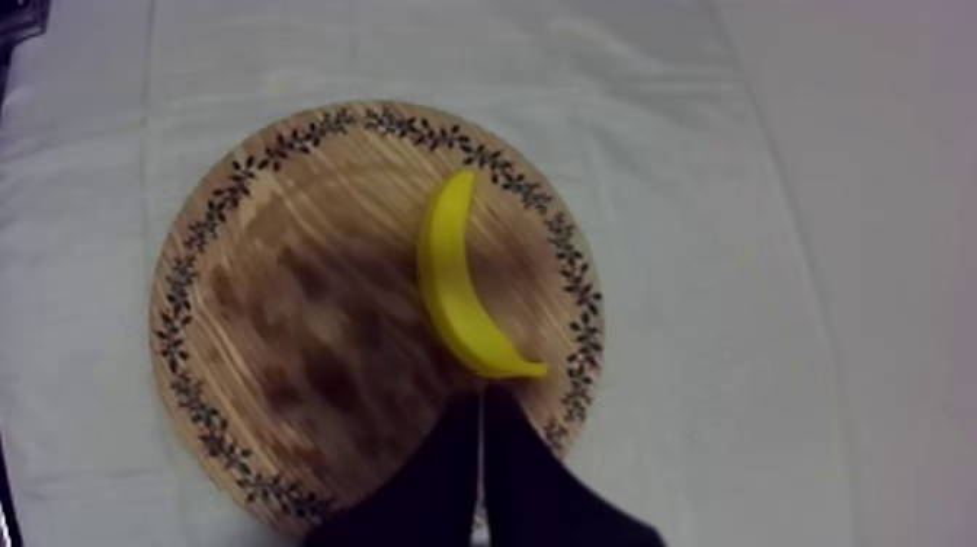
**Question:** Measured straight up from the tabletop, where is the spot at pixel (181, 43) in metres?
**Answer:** It's 0.000 m up.

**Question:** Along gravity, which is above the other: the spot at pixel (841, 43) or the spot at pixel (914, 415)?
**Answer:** It's the spot at pixel (841, 43).

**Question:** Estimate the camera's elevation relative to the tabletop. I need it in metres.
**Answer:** The camera is at 0.363 m.

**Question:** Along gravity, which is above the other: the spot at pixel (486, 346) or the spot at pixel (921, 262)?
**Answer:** It's the spot at pixel (921, 262).

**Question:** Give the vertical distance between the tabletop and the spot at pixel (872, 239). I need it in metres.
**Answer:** It's 0.063 m up.

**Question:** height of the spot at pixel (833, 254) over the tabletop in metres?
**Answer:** Its height is 0.022 m.

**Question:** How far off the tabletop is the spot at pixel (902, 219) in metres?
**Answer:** Its height is 0.096 m.

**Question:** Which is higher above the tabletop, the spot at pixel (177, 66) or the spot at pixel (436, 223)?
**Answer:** It's the spot at pixel (436, 223).

